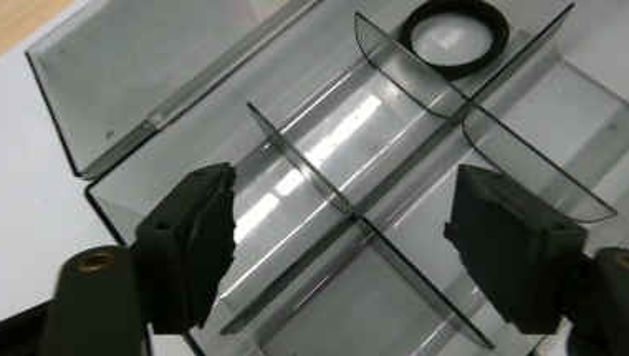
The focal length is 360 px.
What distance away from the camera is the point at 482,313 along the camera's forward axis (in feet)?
0.429

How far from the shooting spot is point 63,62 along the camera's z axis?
19.2 centimetres

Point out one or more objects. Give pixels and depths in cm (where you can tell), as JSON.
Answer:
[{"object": "ring", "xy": [456, 33]}, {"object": "crossing dividers", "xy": [358, 219], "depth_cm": 12.7}]

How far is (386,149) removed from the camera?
0.154 meters

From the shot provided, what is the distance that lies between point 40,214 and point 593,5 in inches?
10.87

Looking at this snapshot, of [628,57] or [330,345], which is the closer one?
[330,345]

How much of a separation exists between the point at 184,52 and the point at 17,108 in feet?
0.299

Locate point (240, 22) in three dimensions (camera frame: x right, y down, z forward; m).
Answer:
(-0.038, -0.081, 0.187)

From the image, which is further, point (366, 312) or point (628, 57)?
point (628, 57)

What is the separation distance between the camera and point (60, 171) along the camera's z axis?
0.170 metres

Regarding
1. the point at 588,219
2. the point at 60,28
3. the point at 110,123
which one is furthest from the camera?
the point at 60,28

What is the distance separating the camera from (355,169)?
0.152 m

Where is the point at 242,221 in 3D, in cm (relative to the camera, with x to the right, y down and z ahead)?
(-3.0, 1.8, 15.1)

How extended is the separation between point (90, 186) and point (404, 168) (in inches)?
4.23

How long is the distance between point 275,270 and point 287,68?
0.308 ft

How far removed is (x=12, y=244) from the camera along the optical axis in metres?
0.160

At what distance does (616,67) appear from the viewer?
0.516 ft

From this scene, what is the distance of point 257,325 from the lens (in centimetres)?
13.7
